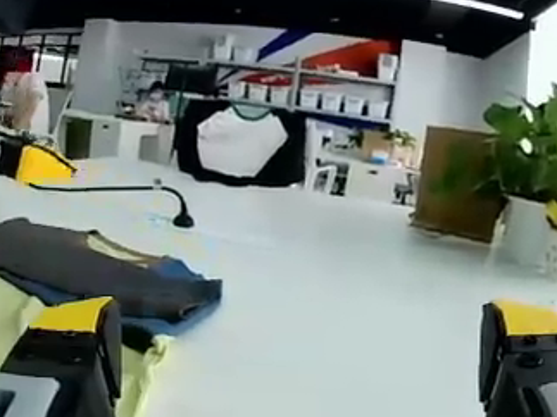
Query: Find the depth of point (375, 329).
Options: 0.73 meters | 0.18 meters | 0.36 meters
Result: 0.36 meters
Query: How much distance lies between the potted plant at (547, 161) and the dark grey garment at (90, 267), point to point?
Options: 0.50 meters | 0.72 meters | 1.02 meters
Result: 0.72 meters
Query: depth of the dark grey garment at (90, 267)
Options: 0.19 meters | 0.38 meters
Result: 0.38 meters
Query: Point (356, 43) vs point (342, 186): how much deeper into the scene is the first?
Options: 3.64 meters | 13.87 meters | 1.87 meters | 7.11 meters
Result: 1.87 meters
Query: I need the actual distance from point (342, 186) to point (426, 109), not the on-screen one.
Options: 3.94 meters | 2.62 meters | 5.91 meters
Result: 2.62 meters
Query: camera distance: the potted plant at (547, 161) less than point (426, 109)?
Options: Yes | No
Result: Yes
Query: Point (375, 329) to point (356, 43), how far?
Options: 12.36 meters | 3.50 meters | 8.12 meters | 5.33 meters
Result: 5.33 meters
